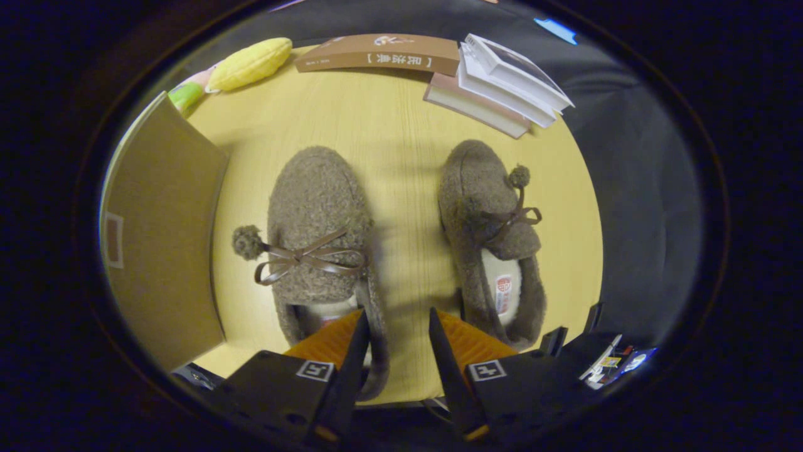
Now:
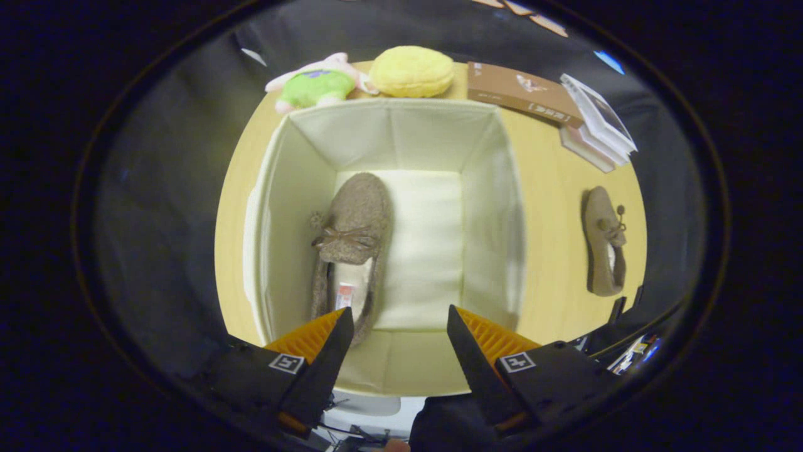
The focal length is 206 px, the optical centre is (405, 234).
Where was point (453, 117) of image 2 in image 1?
moved
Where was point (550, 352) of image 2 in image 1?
on the gripper
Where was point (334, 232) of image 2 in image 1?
moved
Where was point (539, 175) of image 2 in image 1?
[346, 139]
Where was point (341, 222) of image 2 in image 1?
moved
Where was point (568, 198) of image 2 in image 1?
[405, 170]
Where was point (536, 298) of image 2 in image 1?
hidden
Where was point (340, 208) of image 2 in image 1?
moved
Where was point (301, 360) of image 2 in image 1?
on the gripper
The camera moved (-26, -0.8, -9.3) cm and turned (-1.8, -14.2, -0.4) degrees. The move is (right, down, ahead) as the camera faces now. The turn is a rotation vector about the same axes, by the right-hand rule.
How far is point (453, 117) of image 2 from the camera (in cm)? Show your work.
Match in image 1: it moved, so can't triangulate
Estimated depth ≈ 15.3 cm
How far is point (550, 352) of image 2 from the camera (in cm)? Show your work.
Match in image 1: it moves with the camera, so can't triangulate
Estimated depth ≈ 6.0 cm
